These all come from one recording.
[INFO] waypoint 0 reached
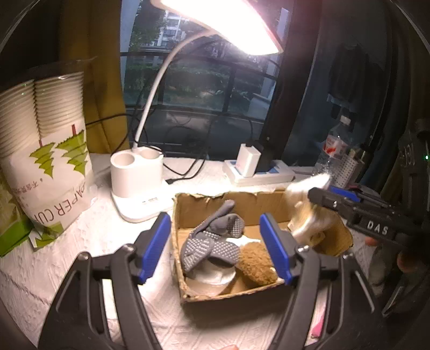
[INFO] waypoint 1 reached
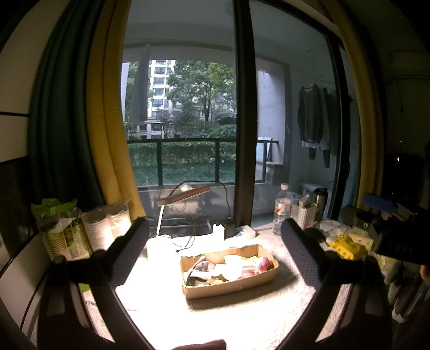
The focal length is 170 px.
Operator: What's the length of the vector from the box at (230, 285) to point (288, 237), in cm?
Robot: 33.6 cm
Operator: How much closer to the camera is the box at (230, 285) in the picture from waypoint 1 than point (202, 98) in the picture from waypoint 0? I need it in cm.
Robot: 6.5 cm
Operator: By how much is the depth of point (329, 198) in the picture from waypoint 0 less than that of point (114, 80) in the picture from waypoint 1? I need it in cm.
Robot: 23.7 cm
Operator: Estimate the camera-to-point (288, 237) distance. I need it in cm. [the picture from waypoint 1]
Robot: 9.5 cm
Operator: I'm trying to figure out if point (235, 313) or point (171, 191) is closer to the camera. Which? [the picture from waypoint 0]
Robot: point (235, 313)
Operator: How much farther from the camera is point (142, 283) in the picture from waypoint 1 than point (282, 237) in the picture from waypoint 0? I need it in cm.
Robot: 27.7 cm
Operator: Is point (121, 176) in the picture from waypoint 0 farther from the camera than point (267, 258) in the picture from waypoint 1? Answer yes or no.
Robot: no
